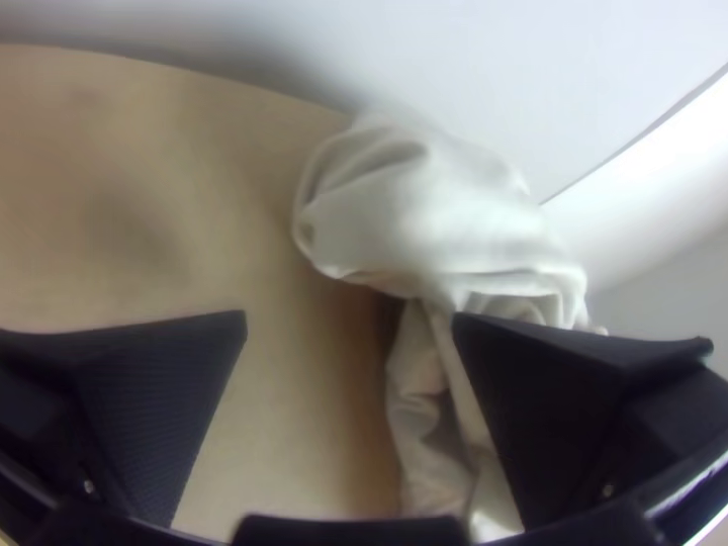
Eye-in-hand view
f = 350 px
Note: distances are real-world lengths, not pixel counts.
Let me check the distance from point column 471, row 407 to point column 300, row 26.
About 11.8 inches, straight-line.
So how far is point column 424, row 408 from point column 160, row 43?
About 13.5 inches apart.
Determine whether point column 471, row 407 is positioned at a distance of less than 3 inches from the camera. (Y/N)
N.
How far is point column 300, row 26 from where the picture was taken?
Its depth is about 9.4 inches.
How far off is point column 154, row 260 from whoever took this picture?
Around 4.8 inches.
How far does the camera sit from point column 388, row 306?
It's 6.8 inches away.
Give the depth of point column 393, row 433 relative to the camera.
Maybe 5.5 inches.
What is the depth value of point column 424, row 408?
Close to 4.8 inches.
